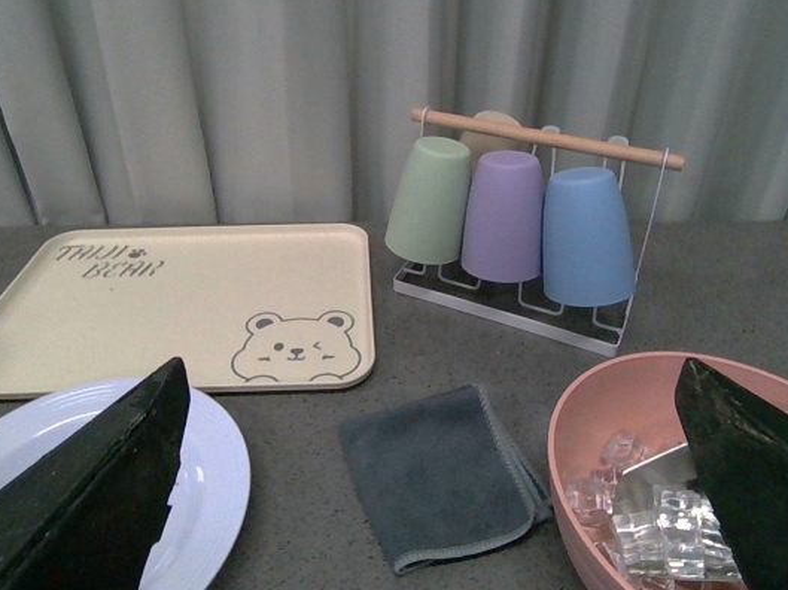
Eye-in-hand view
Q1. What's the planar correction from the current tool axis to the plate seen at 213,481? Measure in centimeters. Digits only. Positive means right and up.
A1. -11.5, -27.0

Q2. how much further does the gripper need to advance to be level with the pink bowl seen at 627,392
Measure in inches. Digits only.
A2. 8.7

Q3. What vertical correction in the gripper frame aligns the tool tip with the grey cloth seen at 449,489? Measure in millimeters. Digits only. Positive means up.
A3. -288

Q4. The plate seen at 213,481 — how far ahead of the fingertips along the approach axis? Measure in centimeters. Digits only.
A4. 18.6

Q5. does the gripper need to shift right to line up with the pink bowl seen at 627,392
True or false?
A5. true

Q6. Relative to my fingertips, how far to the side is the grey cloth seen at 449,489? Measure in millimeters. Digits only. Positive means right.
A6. +45

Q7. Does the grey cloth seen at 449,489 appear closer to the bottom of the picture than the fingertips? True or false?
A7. true

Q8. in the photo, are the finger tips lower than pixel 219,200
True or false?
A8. true

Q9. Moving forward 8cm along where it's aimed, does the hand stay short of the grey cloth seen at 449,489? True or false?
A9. true

